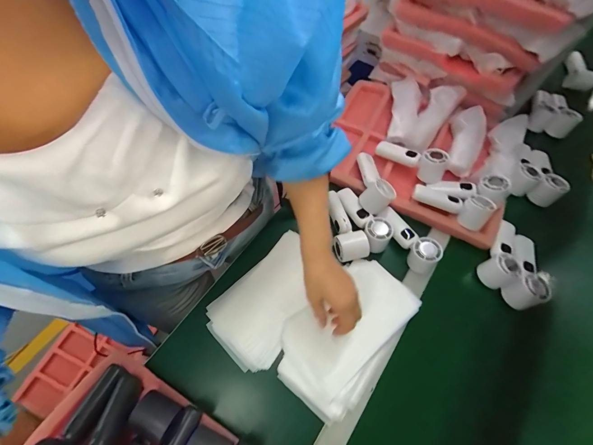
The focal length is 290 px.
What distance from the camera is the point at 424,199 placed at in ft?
2.021

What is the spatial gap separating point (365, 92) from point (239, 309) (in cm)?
66.9

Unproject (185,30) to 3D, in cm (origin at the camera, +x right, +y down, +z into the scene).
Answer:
(-5.1, -8.8, 13.4)

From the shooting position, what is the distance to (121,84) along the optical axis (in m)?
0.163

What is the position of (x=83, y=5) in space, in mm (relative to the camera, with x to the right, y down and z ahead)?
(-95, -97, 130)

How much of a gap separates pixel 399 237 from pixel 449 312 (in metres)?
0.217

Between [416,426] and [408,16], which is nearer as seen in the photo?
[416,426]

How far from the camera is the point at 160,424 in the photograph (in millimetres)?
406

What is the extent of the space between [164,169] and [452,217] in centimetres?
58.7

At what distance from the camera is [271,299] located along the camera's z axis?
0.562 m

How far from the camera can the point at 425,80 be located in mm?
750

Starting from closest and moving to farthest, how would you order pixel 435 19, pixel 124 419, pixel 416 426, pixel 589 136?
1. pixel 124 419
2. pixel 416 426
3. pixel 435 19
4. pixel 589 136

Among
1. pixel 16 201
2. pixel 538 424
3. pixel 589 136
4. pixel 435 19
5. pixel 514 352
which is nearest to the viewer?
pixel 16 201

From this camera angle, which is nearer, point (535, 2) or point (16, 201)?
point (16, 201)

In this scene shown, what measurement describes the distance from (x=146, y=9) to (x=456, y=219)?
63.6 centimetres

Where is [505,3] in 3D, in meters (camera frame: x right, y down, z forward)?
(0.402, -0.421, 0.560)

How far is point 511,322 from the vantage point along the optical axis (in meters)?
0.562

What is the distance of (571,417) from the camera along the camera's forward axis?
86.5cm

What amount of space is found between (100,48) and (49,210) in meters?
0.101

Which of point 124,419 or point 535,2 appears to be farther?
point 535,2

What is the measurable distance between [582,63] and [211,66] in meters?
1.262

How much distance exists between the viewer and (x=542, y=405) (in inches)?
36.21

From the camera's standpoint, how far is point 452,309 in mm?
643
